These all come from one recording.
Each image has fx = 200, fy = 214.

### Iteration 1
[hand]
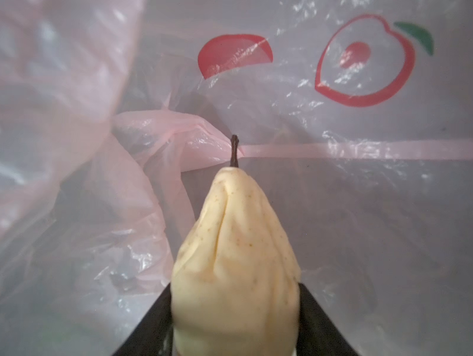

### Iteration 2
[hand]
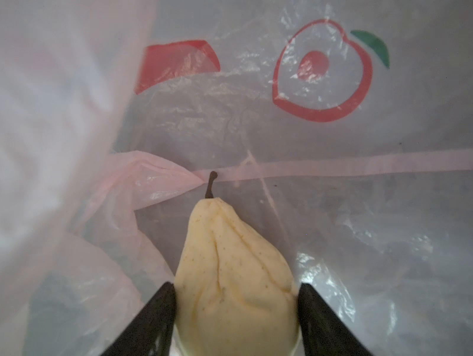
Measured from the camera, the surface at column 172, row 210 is 5.6 inches away.
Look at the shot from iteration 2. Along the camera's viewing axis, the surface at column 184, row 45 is 5.2 inches out.
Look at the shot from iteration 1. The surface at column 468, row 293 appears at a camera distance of 4.8 inches.
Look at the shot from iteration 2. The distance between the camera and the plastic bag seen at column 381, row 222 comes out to 4.5 inches.
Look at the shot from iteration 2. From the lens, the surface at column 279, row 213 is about 5.0 inches away.
